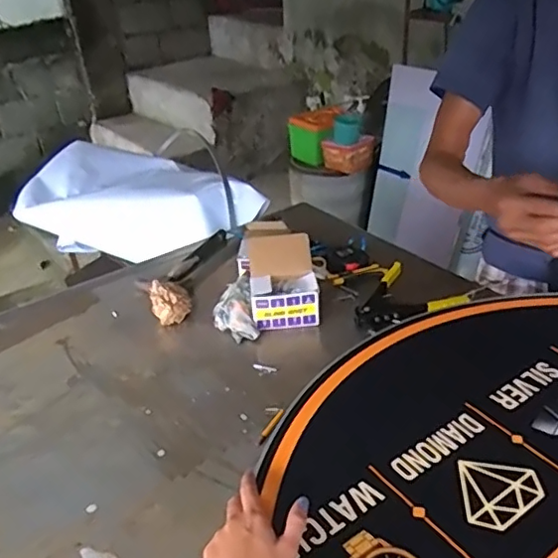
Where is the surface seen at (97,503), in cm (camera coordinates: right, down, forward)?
(-26.0, 32.3, 83.0)

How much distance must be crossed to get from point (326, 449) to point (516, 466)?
0.711 ft

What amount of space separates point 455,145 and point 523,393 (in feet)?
1.510

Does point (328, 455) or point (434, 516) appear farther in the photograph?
point (328, 455)

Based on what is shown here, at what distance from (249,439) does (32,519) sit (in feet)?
1.084

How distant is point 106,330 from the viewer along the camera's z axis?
1205 millimetres

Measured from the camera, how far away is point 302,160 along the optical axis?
2.833 metres

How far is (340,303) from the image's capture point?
4.066ft

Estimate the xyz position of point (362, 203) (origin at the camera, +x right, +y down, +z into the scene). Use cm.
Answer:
(40.2, -36.4, 277.6)

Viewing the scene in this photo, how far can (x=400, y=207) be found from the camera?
8.284ft

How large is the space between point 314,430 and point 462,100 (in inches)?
24.68

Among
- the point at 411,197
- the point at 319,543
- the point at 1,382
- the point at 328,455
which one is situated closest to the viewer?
the point at 319,543

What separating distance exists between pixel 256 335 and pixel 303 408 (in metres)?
0.406

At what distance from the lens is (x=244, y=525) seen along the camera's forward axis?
0.554 m

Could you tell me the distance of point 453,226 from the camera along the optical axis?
230.6cm

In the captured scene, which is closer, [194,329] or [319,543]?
[319,543]

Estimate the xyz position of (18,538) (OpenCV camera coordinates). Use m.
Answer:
(-0.357, 0.355, 0.792)

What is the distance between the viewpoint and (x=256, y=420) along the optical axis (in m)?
0.958

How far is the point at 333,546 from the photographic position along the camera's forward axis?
0.575 metres

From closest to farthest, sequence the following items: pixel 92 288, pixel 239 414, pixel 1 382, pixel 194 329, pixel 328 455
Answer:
pixel 328 455 < pixel 239 414 < pixel 1 382 < pixel 194 329 < pixel 92 288

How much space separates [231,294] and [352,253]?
0.306 metres

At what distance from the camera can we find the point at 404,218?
2.506m

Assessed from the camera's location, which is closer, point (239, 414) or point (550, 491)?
point (550, 491)
